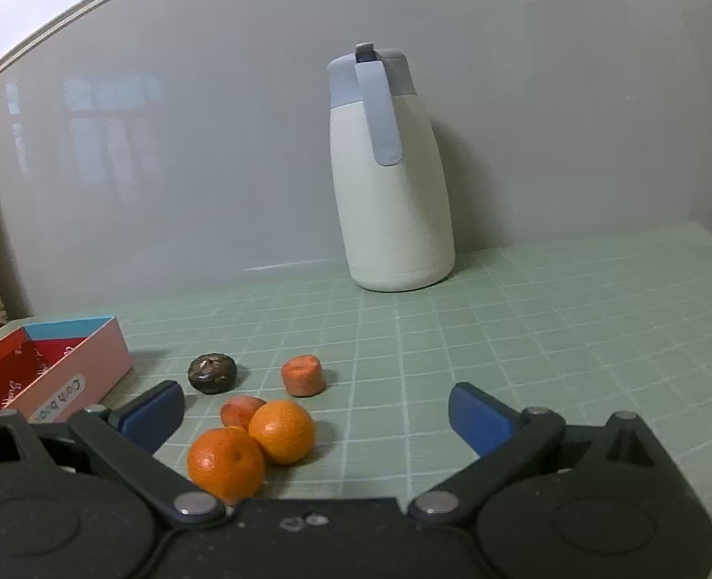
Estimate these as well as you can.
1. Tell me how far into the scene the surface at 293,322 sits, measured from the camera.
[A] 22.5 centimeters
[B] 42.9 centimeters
B
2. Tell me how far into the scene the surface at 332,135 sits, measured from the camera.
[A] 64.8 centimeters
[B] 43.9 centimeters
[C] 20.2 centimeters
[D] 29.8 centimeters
B
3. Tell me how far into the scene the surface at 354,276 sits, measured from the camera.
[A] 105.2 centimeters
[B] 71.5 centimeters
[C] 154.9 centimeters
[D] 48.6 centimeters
D
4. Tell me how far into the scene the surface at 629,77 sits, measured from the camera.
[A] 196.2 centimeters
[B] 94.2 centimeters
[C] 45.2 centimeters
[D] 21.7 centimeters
C
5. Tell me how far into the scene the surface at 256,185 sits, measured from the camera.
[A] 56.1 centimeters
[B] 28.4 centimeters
A
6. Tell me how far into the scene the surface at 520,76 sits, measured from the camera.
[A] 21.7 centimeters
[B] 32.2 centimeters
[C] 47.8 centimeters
C
